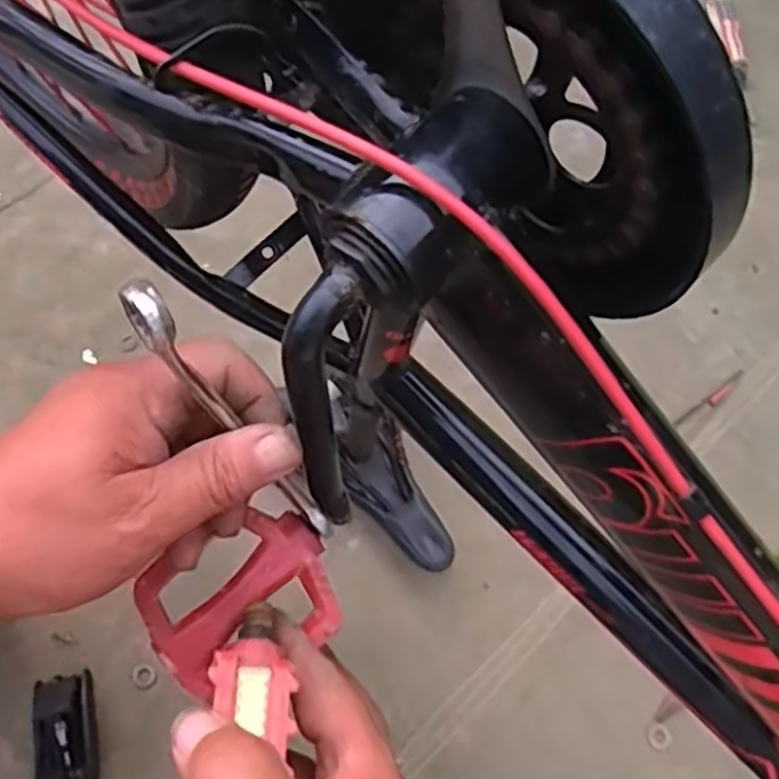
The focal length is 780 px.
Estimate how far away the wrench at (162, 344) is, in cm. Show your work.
Edge pixels: (130, 283), (322, 537)
Physical size parallel to the image plane ≈ 11.7 cm
Apparent size = √((322 − 130)² + (537 − 283)²) = 318 px
Depth = focal length × physical size / apparent size = 780 × 11.7 / 318 = 28.7 cm
